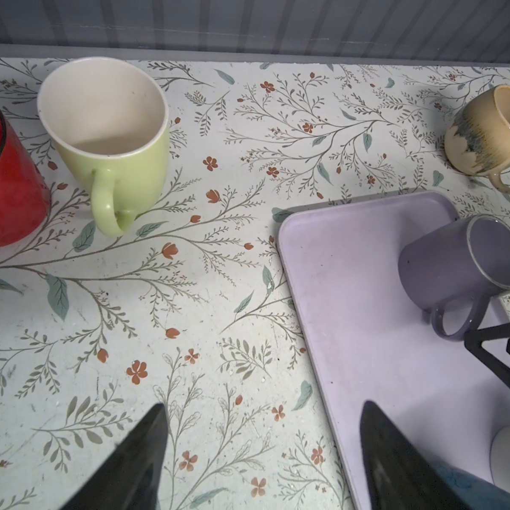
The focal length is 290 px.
<question>is the gripper right of the green mug at pixel (128, 177)</question>
<answer>Yes.</answer>
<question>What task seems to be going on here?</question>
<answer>Mugs seem to be getting sorted or moved between the table and a tray.</answer>
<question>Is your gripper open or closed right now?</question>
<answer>It is open.</answer>
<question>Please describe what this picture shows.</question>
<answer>Several mugs of different colours are on a floral-patterned surface, with a purple mug lying on its side in a light purple tray and two dark gripper fingers at the bottom edge.</answer>
<question>Would the gripper have to move left or right to meet the tan mug at pixel (474, 141)?</question>
<answer>right</answer>
<question>Estimate the sideways and vertical offset of the red mug at pixel (1, 189) from the gripper's line of sight. In millimeters, please. Count right and down as positive.</question>
<answer>-176, -37</answer>
<question>Is the floral cloth at pixel (120, 330) at a distance of less than 300 millimeters from the tips of the gripper fingers?</question>
<answer>Yes.</answer>
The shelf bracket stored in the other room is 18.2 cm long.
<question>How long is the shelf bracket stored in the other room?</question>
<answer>18.2 cm</answer>
